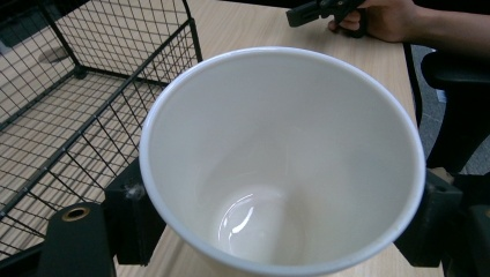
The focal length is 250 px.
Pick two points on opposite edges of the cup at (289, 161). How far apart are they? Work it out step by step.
Actual size: about 6.3 cm
Endpoints: (139, 161), (423, 161)
Size in pixels = 423 - 139 = 284 px
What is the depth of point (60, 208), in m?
0.221
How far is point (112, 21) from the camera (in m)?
0.458
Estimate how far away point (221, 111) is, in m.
0.086
